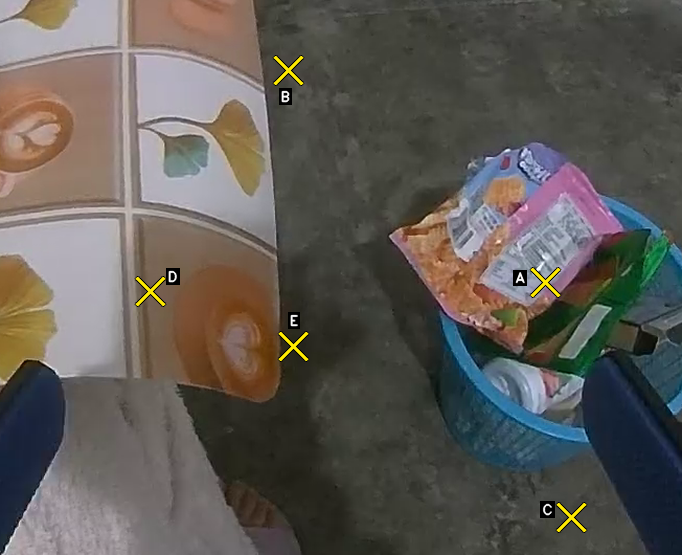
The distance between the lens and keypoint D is 21.8 cm.
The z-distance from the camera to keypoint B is 100.0 cm.
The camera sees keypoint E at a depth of 73.6 cm.
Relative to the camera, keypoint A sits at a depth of 55.5 cm.
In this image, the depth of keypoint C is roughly 63.1 cm.
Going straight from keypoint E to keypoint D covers 52.3 cm.
